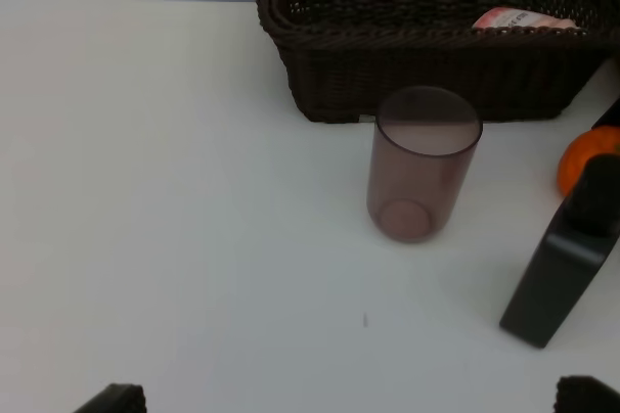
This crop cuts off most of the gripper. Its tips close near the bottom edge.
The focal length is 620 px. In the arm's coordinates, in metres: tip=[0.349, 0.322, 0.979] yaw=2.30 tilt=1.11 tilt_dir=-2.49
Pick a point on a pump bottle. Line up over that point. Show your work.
Pump bottle: pixel (572, 257)
Spot straight below the gripper: below the image
Error right in the image ≈ 0.148 m
Error up in the image ≈ 0.156 m
Image right, in the arm's axes = (cos(yaw), sin(yaw)) = (cos(2.30), sin(2.30)) = (-0.666, 0.746)
Image up, in the arm's axes = (-sin(yaw), cos(yaw)) = (-0.746, -0.666)
Move = error right × image right + error up × image up = 0.148 × (-0.666, 0.746) + 0.156 × (-0.746, -0.666) = (-0.215, 0.007) m
Goal = tip + move = (0.349, 0.322) + (-0.215, 0.007) = (0.134, 0.329) m
Distance to move = √((-0.215)² + 0.007²) = 0.215 m
Already lined up (within 0.02 m)? 0.215 ≥ 0.02, so no
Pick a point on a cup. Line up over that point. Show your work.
Cup: pixel (422, 165)
Spot straight below the gripper: below the image
Error right in the image ≈ 0.075 m
Error up in the image ≈ 0.231 m
Image right, in the arm's axes = (cos(yaw), sin(yaw)) = (cos(2.30), sin(2.30)) = (-0.666, 0.746)
Image up, in the arm's axes = (-sin(yaw), cos(yaw)) = (-0.746, -0.666)
Move = error right × image right + error up × image up = 0.075 × (-0.666, 0.746) + 0.231 × (-0.746, -0.666) = (-0.222, -0.098) m
Goal = tip + move = (0.349, 0.322) + (-0.222, -0.098) = (0.127, 0.224) m
Distance to move = √((-0.222)² + (-0.098)²) = 0.243 m
Already lined up (within 0.02 m)? 0.243 ≥ 0.02, so no
